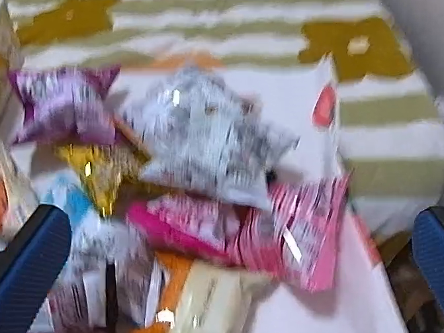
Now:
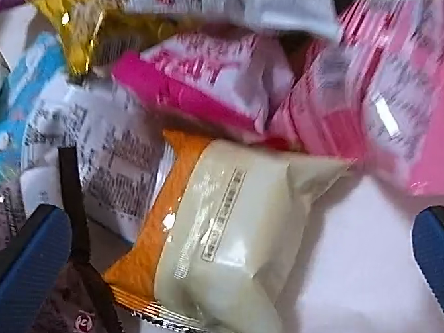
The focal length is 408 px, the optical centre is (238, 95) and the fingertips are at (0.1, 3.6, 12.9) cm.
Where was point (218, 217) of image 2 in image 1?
[203, 305]
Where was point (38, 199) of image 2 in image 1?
[95, 295]
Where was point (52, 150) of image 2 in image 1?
[96, 265]
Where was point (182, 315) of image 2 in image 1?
out of view
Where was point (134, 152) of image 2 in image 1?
[140, 266]
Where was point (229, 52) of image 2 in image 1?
[204, 209]
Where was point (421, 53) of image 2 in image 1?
[316, 216]
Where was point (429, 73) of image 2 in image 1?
[320, 227]
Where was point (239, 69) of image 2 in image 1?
[213, 222]
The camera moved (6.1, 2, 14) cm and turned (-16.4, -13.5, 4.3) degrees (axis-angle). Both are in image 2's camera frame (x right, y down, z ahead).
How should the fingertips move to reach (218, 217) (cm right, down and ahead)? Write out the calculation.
Match in image 1: (203, 305)
Lens distortion: noticeable, but triangulation still works here
Corrected for the turn = (203, 305) rotated by (16.4, 13.5, -4.3) degrees = (309, 173)
Parallax in x = 309 - 218 = 91 px
Pixels from centre = 309 - 238 = 71 px
Depth = (focal length * move right - pixels from centre * move ahead) / parallax = (408 * 6.1 - 71 * 14) / 91 = (2488.8 - 994) / 91 = 1494.8 / 91 = 16.4 cm
Right of the camera ~ -0.8 cm
Down from the camera ~ 5.1 cm
From the fingertips = (right, down, depth) - fingertips = (-0.8, 5.1, 16.4) - (0.1, 3.6, 12.9) = (-0.9, 1.5, 3.5) cm
Between the fingers? no
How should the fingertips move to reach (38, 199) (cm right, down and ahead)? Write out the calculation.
Match in image 1: (95, 295)
Lens distortion: noticeable, but triangulation still works here
Corrected for the turn = (95, 295) rotated by (16.4, 13.5, -4.3) degrees = (214, 164)
Parallax in x = 214 - 38 = 176 px
Pixels from centre = 214 - 238 = -24 px
Depth = (focal length * move right - pixels from centre * move ahead) / parallax = (408 * 6.1 - (-24) * 14) / 176 = (2488.8 - (-336)) / 176 = 2824.8 / 176 = 16.1 cm
Right of the camera ~ -8.8 cm
Down from the camera ~ 4.6 cm
From the fingertips = (right, down, depth) - fingertips = (-8.8, 4.6, 16.1) - (0.1, 3.6, 12.9) = (-8.9, 1.0, 3.2) cm
Between the fingers? no
